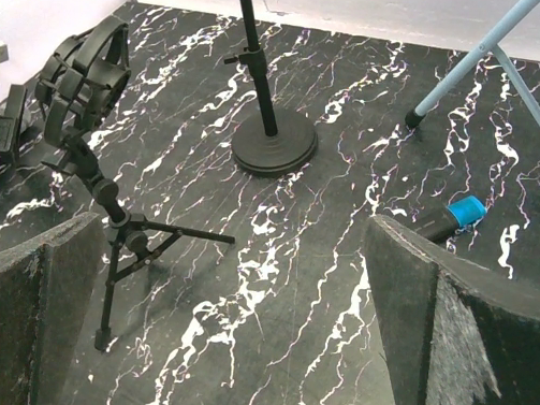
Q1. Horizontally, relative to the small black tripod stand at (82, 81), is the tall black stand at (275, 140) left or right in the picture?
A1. right

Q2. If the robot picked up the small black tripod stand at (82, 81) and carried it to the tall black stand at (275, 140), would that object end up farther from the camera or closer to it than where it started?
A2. farther

